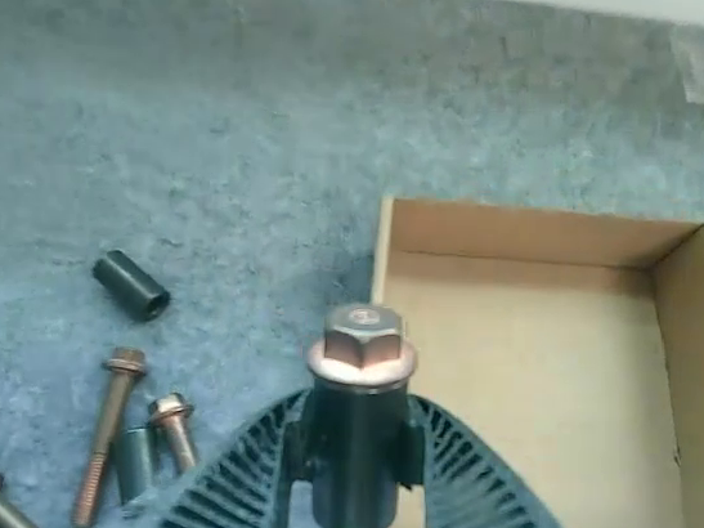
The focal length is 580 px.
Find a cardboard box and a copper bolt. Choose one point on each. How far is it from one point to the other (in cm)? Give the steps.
Cardboard box: at (578, 335), depth: about 28.8 cm
Copper bolt: at (126, 363), depth: about 25.6 cm
Offset in the image plane: about 21.0 cm
Depth offset = 28.8 - 25.6 = 3.2 cm
Distance = sqrt(offset in the image plane^2 + depth offset^2) = sqrt(21.0^2 + 3.2^2) = 21.2 cm
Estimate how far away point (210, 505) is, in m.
0.088
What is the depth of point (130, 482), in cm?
23.6
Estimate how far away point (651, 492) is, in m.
0.261
